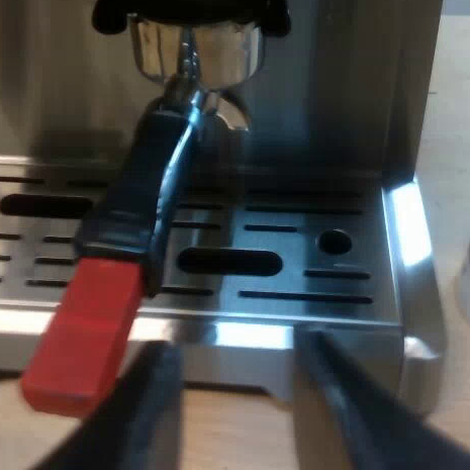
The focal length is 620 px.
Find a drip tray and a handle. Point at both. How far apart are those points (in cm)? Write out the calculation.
Drip tray: pixel (265, 262), depth: about 33.2 cm
Handle: pixel (69, 376), depth: about 16.3 cm
Difference across the image: about 6.8 cm
Depth difference = 33.2 - 16.3 = 16.9 cm
Straight-line distance = sqrt(difference across the image^2 + depth difference^2) = sqrt(6.8^2 + 16.9^2) = 18.2 cm
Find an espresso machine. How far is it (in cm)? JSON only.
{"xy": [245, 171], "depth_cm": 37.6}
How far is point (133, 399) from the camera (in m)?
0.09
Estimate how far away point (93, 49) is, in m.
0.33
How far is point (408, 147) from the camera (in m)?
0.36
